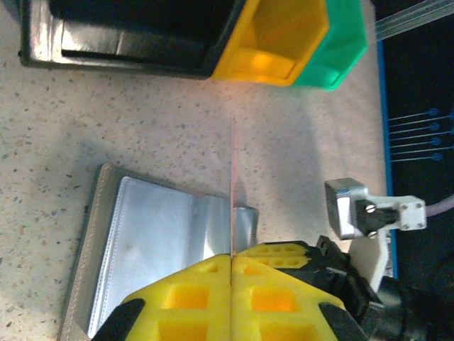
In the photo, the yellow bin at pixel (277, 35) is found to the right of the gripper.
In the end effector's frame, the yellow bin's up/down displacement from the approach line is 6.7 cm up.
From the viewpoint of this photo, the yellow bin is 28.5 cm away.
